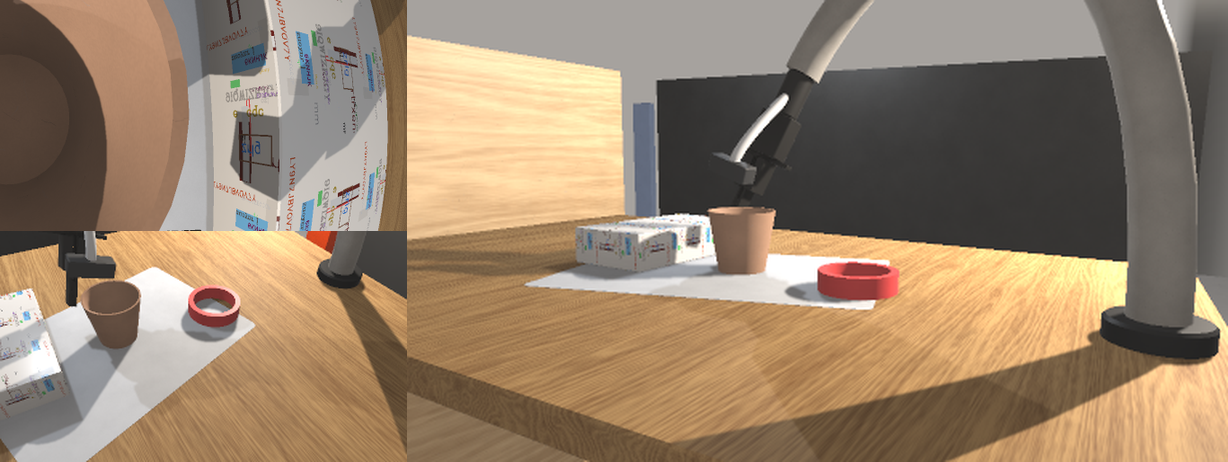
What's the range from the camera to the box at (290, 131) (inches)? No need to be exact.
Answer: 4 inches
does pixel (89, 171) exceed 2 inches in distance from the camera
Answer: Yes
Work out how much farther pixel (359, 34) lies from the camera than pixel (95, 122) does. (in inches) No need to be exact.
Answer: 3 inches
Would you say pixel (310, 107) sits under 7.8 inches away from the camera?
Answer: Yes
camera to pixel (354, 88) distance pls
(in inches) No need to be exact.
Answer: 5 inches
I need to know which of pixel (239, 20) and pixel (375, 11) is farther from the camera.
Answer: Pixel (375, 11)
